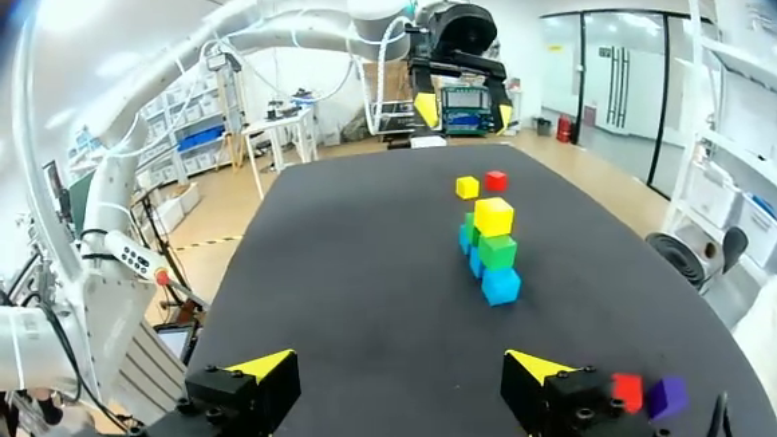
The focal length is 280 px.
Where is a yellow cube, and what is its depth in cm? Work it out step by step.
Location: (492, 215)
Endpoints: (474, 217), (512, 217)
Size in pixels = 512 − 474 = 38 px
Actual size ≈ 4.0 cm
Distance from the camera = focal length × actual size / size in pixels = 280 × 4.0 / 38 = 29.5 cm
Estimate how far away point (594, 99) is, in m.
3.20
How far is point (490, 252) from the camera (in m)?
0.28
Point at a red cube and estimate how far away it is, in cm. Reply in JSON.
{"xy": [496, 178], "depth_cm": 50.6}
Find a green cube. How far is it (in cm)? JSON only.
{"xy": [499, 251], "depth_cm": 27.4}
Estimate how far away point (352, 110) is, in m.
3.78
